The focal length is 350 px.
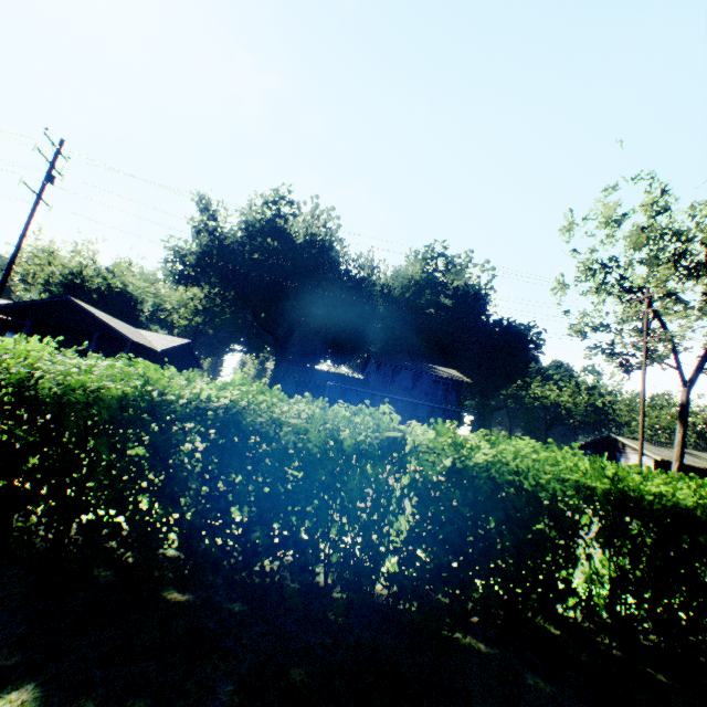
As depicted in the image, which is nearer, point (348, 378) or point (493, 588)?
point (493, 588)

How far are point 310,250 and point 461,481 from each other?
5438 centimetres

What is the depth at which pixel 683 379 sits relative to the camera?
24062mm

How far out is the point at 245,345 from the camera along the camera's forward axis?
68312mm

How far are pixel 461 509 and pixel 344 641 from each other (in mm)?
1383

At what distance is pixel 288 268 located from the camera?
52.1 metres

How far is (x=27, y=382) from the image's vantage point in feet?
9.86

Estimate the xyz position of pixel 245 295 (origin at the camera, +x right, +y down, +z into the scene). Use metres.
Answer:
(-15.77, -8.49, 51.75)

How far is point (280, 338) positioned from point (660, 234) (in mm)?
49889

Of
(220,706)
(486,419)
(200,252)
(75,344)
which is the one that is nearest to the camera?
(220,706)

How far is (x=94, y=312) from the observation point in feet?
90.5

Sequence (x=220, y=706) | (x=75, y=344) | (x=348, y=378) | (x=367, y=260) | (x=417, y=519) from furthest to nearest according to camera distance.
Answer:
(x=367, y=260) > (x=348, y=378) > (x=75, y=344) > (x=417, y=519) > (x=220, y=706)

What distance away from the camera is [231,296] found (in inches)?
2400

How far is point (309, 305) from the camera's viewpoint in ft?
194

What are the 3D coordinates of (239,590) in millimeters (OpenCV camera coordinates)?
(-955, 1980, 2953)

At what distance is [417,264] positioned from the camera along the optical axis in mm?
67125

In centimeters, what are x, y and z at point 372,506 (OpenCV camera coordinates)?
(17, 134, 309)

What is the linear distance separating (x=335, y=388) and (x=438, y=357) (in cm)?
2732

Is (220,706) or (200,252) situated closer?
(220,706)

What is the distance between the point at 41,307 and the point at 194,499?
110ft

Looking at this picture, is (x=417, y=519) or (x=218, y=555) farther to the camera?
(x=417, y=519)

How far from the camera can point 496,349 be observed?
210ft

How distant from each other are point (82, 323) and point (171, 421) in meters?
31.3
